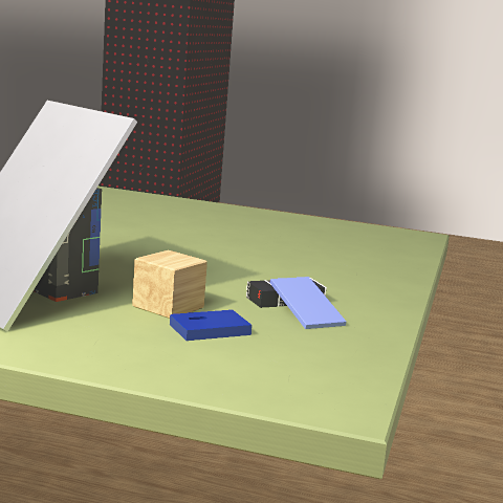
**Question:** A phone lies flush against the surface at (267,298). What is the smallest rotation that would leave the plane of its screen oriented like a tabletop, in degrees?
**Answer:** 90

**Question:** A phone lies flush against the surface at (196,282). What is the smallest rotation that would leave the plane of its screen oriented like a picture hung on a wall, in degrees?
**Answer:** 0

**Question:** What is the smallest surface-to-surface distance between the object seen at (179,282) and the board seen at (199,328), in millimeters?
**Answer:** 12

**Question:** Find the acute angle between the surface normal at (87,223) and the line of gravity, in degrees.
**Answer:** 90

